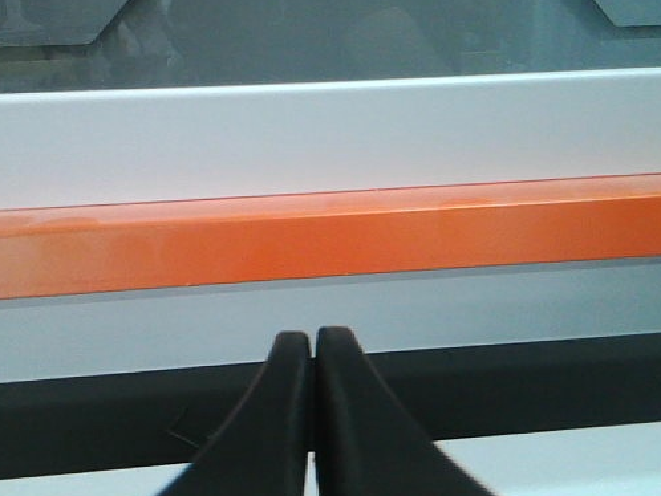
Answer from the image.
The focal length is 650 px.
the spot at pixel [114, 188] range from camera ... 8in
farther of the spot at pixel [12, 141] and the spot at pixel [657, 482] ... the spot at pixel [657, 482]
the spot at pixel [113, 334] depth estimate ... 9in
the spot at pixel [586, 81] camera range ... 9in
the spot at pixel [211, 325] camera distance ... 9in
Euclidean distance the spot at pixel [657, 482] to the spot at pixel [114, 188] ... 8in
